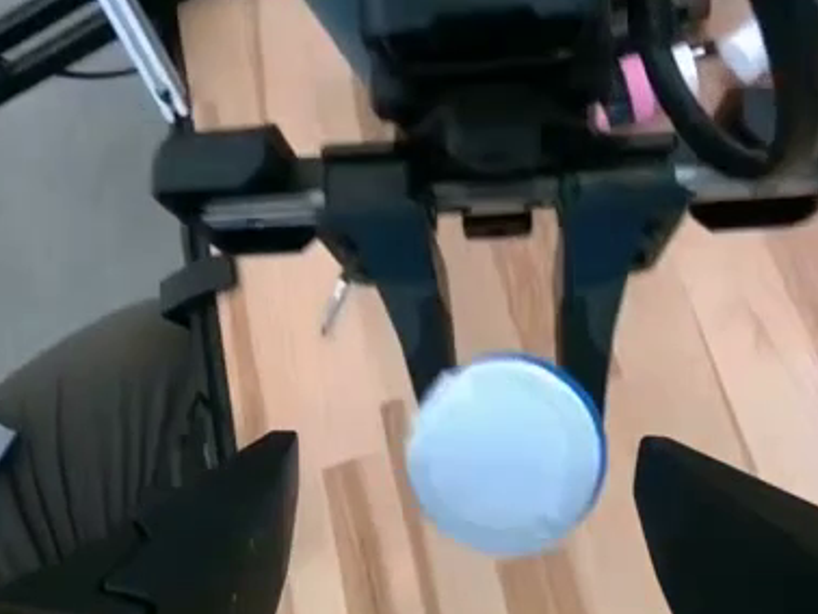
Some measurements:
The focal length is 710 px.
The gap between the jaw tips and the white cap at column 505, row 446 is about 1 centimeter.
